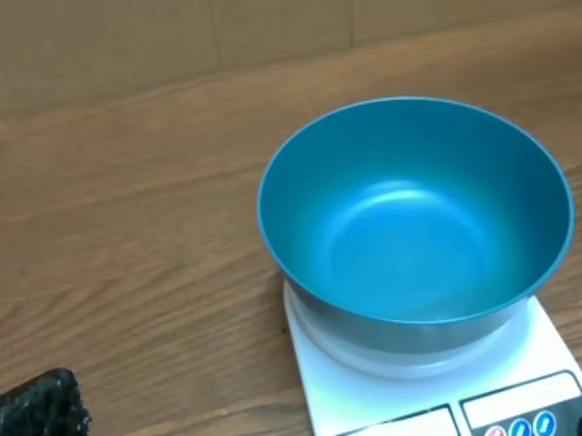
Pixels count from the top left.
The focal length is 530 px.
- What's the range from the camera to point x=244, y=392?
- That's 328 mm.
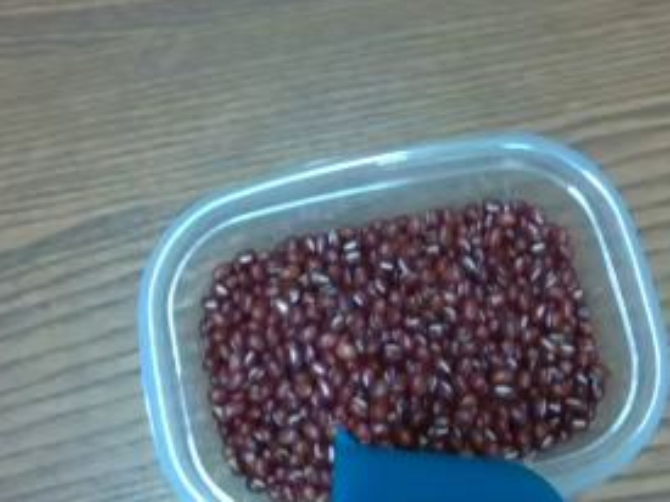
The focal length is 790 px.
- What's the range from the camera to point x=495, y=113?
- That's 337 mm.
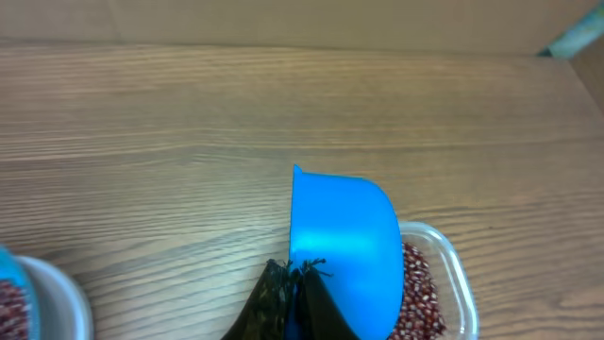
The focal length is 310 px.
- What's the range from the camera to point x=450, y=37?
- That's 475 mm.
